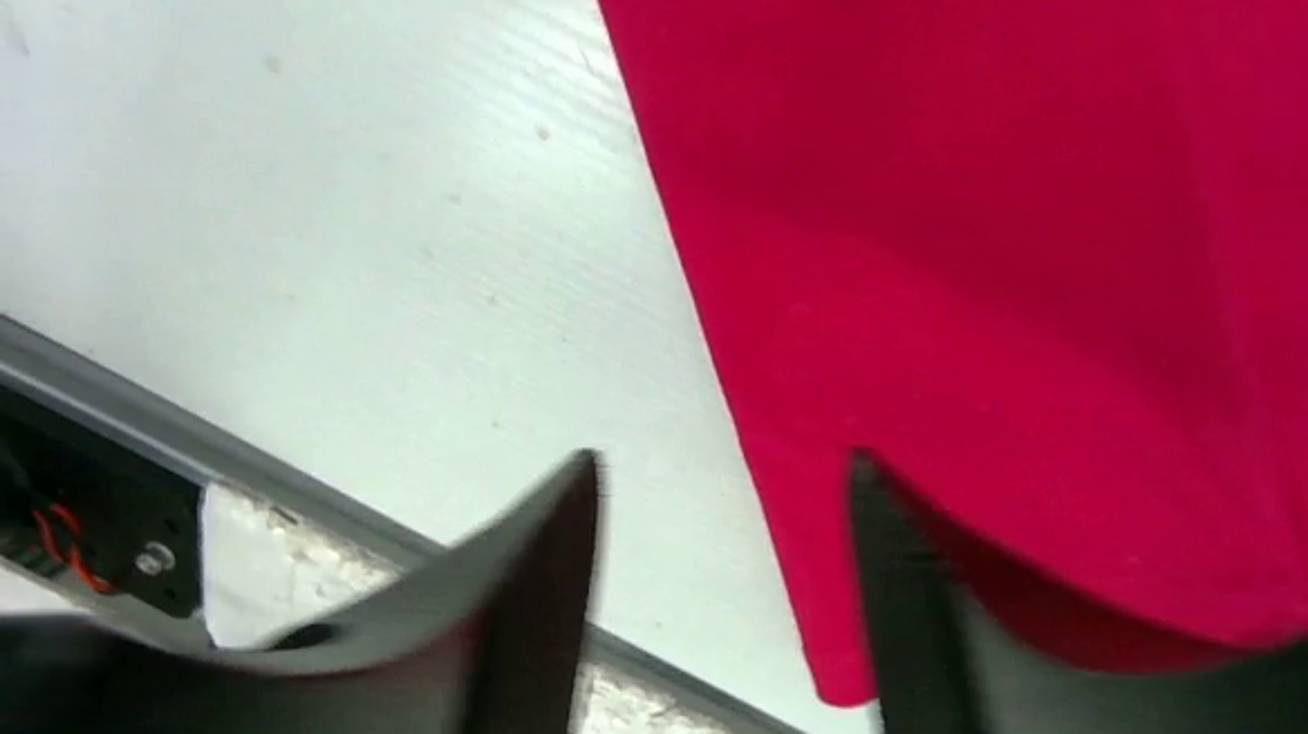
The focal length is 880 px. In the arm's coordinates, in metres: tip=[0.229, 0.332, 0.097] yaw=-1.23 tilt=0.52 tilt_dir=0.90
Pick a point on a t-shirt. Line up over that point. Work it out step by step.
T-shirt: pixel (1033, 95)
Where the gripper would land: (833, 271)
Offset right in the image ≈ 0.043 m
Offset up in the image ≈ 0.046 m
Image right, in the arm's axes = (cos(yaw), sin(yaw)) = (cos(-1.23), sin(-1.23)) = (0.334, -0.942)
Image up, in the arm's axes = (-sin(yaw), cos(yaw)) = (0.942, 0.334)
Move = offset right × image right + offset up × image up = 0.043 × (0.334, -0.942) + 0.046 × (0.942, 0.334) = (0.058, -0.025) m
New position = tip + move = (0.229, 0.332) + (0.058, -0.025) = (0.287, 0.307) m
Length of the move = √(0.058² + (-0.025)²) = 0.063 m
Lined up to begin with (within 0.02 m)? 0.063 ≥ 0.02, so no
